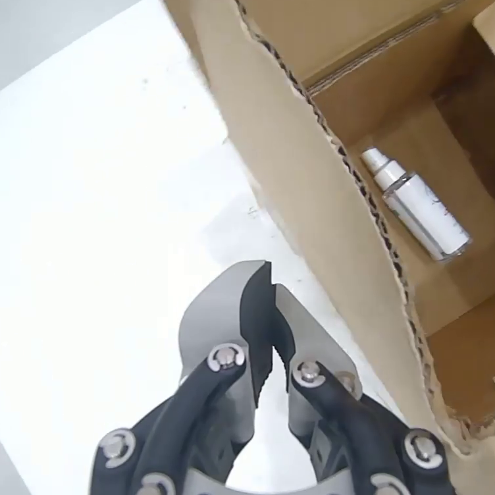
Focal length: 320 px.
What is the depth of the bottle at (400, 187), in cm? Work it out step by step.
True span ≈ 13.9 cm
Edge pixels: (367, 149), (458, 253)
Apparent span = √((458 − 367)² + (253 − 149)²) = 138 px
Depth = focal length × true span ÷ apparent span = 320 × 13.9 ÷ 138 = 32.2 cm
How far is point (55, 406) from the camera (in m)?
0.366
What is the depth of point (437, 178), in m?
0.335
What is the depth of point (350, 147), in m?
0.335
